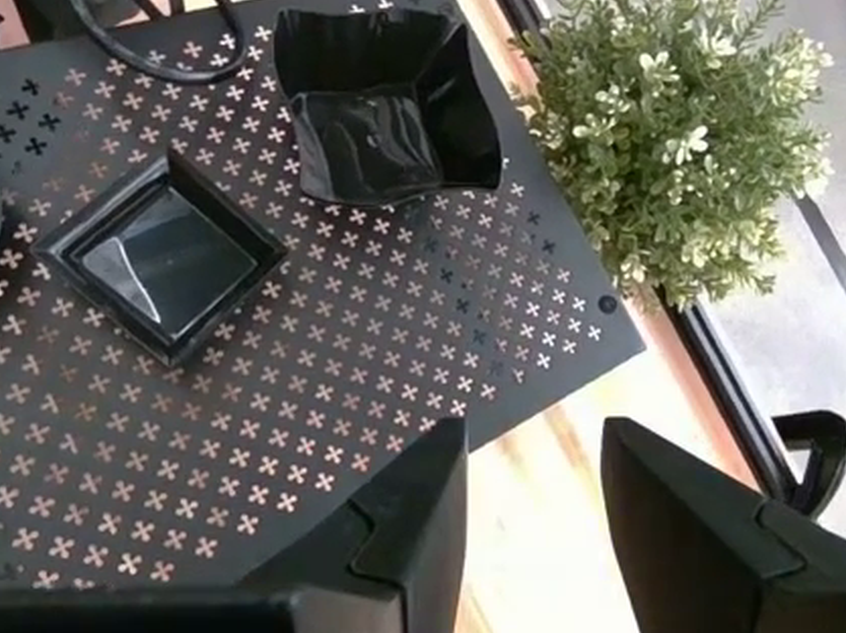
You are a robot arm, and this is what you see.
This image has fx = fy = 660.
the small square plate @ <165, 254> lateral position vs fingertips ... 5.2 in left
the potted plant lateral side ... right
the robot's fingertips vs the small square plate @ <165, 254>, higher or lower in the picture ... lower
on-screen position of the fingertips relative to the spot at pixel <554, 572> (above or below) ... above
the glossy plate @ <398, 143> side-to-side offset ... 1.9 in left
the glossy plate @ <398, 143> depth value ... 12.1 in
